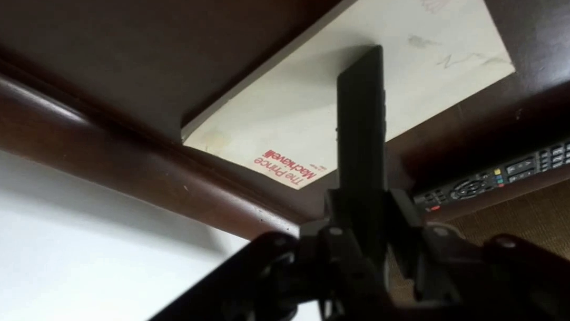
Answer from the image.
What's the camera's distance to point column 13, row 164? No need to be exact.
Answer:
331 millimetres
From the camera's viewpoint, is point column 135, row 203 closer in than point column 203, row 67?
Answer:
Nope
Who is nearer to the camera, point column 365, row 29 or point column 307, row 90?
Answer:
Point column 365, row 29
